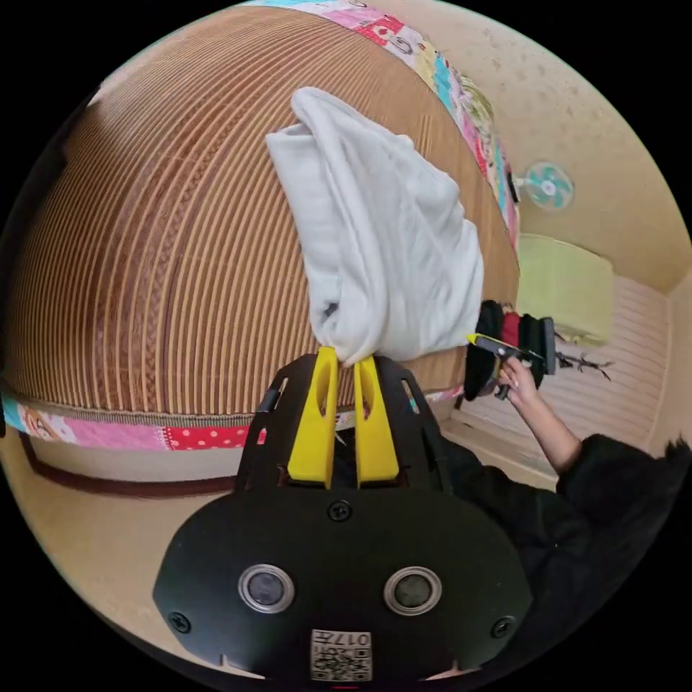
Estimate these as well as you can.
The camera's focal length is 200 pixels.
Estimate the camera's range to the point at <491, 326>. Roughly 588 millimetres from the viewpoint.
